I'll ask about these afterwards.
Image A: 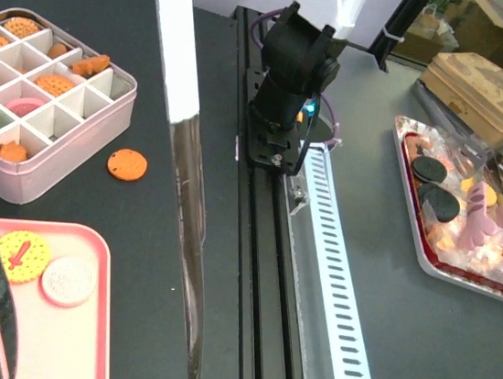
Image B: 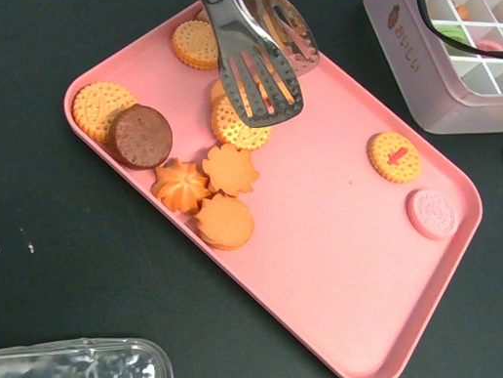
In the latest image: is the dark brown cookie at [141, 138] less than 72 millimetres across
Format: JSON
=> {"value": true}
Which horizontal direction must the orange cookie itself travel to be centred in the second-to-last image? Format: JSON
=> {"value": "right"}
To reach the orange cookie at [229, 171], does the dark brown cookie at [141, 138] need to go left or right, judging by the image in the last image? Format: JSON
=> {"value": "right"}
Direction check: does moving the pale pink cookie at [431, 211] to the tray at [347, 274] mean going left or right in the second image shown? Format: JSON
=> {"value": "left"}
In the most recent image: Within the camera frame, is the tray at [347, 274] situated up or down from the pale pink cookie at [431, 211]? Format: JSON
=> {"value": "down"}
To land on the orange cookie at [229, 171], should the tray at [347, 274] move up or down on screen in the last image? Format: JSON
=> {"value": "up"}
